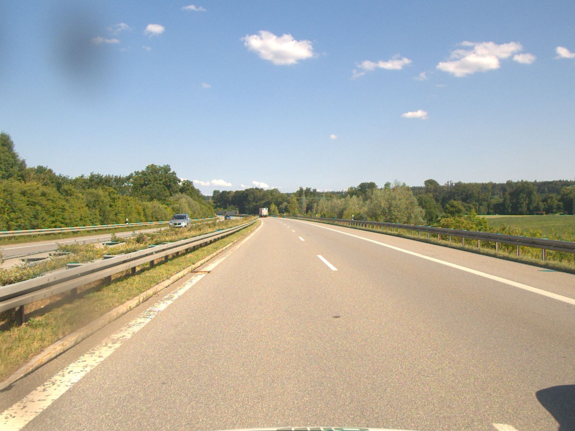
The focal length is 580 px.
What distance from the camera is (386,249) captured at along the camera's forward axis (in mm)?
23982

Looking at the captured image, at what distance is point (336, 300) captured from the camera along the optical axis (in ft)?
34.6

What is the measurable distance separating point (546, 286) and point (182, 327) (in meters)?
8.06

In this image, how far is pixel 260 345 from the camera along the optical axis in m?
6.88

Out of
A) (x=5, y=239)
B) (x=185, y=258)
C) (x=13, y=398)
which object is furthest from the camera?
(x=5, y=239)

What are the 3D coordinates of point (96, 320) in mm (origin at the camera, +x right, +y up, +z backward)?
(-2642, -1388, -8038)

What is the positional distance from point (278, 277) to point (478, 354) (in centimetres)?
815

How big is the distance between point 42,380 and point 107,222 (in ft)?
196

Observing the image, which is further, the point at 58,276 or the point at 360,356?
the point at 58,276

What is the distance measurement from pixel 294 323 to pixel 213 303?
8.06ft

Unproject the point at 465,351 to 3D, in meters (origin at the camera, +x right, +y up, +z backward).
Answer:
(2.05, -1.49, -6.67)

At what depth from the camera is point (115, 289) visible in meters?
10.7

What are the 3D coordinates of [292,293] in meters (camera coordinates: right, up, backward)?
(0.10, -1.47, -11.47)

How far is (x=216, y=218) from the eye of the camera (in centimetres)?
4052

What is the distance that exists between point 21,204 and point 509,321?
133 ft

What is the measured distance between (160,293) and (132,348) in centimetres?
474

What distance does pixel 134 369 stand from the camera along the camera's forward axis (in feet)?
18.9

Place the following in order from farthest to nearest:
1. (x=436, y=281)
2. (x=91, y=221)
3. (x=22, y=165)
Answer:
(x=22, y=165), (x=91, y=221), (x=436, y=281)

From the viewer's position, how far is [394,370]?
19.0 feet

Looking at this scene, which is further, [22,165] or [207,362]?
[22,165]

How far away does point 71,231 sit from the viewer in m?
45.7

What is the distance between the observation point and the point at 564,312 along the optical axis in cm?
916

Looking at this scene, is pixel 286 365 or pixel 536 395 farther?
pixel 286 365
